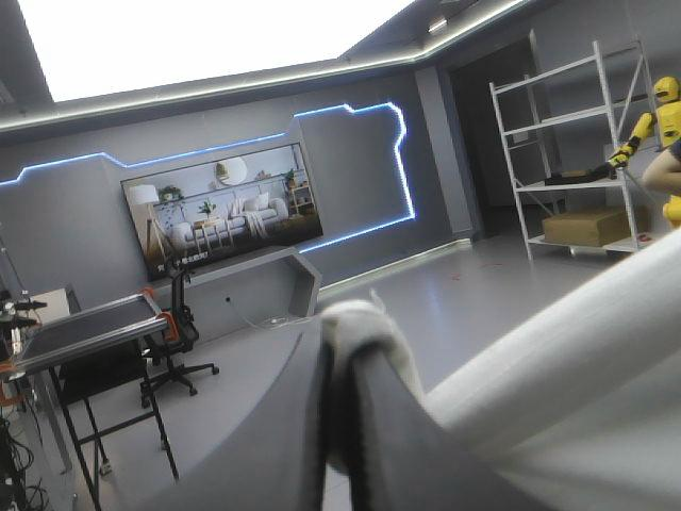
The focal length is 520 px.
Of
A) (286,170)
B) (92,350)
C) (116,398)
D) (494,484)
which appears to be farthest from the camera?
(286,170)

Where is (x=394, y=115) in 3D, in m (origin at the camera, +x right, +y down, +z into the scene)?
(0.723, -1.422, 6.569)

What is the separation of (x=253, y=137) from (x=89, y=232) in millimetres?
1909

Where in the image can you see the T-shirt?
(367, 325)

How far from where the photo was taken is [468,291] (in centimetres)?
509.2

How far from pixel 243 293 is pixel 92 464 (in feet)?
8.955

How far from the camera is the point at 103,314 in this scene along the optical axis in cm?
297.1

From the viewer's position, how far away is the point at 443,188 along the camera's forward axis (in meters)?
6.842

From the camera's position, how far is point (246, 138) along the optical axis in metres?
5.707

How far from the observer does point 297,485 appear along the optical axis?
63 millimetres

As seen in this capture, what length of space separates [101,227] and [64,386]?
2.747 meters

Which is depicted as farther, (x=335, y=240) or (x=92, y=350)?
(x=335, y=240)

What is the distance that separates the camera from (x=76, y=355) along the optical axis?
2299mm

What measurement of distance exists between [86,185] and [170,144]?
88.6cm

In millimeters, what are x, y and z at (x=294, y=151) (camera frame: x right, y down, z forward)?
(-474, -876, 5927)

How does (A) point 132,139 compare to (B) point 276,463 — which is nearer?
(B) point 276,463

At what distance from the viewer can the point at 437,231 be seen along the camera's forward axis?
6.827 m

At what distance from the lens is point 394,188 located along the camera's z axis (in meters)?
6.558
